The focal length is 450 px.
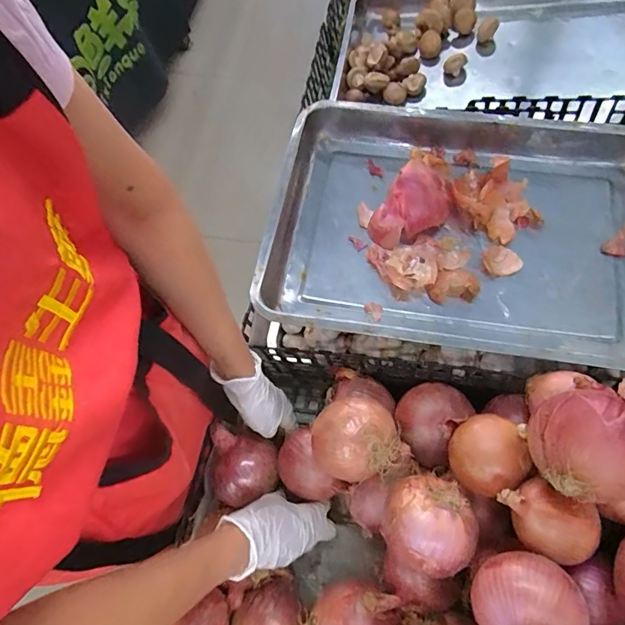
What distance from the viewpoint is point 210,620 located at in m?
0.466

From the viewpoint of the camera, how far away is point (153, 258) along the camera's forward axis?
405mm

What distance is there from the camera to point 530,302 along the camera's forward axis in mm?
543

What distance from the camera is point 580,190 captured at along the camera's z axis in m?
0.591

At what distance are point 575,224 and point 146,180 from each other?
52.1 centimetres

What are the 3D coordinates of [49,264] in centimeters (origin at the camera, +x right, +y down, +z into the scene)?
(-14.4, -2.6, 26.0)

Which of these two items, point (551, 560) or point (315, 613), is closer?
point (551, 560)

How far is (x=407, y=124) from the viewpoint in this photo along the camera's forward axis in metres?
0.650

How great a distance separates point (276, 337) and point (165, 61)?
4.987 feet

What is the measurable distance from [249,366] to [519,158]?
1.551 ft

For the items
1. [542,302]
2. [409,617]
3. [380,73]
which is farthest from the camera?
[380,73]

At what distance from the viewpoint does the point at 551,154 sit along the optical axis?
1.985ft

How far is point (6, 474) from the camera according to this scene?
9.27 inches

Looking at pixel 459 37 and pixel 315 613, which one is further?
pixel 459 37

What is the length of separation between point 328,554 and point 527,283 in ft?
1.421

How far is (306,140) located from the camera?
0.647m

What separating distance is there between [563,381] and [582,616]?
0.209 m

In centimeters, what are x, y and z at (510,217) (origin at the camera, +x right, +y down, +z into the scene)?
(26.9, -12.8, 58.6)

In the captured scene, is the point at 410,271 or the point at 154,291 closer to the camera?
the point at 154,291

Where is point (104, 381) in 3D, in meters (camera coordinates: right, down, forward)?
(-0.134, 0.045, 0.300)

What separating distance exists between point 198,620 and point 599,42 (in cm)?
104.3

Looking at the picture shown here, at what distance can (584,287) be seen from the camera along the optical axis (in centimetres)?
53.7

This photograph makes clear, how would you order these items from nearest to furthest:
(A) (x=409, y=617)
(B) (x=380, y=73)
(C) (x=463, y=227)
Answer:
1. (A) (x=409, y=617)
2. (C) (x=463, y=227)
3. (B) (x=380, y=73)
